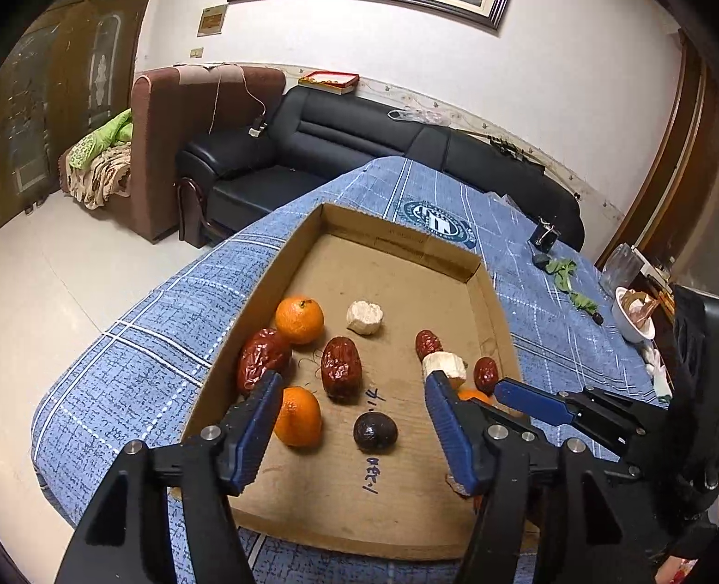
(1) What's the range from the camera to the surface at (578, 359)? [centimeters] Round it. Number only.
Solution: 30
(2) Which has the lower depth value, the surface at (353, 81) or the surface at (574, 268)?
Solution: surface at (574, 268)
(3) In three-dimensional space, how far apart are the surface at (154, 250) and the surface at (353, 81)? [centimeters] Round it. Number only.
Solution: 145
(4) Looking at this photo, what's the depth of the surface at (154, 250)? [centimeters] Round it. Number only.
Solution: 124
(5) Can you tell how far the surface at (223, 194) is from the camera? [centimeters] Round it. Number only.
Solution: 107
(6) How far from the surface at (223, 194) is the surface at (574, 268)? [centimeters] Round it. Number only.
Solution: 127
